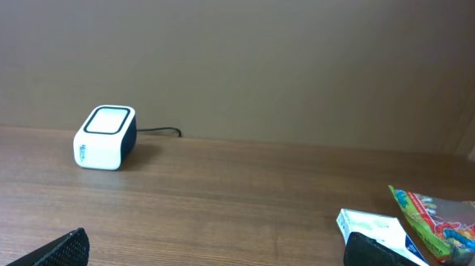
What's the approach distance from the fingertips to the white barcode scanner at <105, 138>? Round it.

I'd say 14 in.

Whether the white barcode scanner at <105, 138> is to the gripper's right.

Nope.

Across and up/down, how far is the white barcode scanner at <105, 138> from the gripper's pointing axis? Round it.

The gripper should go 8 in left and 5 in down.

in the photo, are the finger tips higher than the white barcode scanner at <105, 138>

Nope.

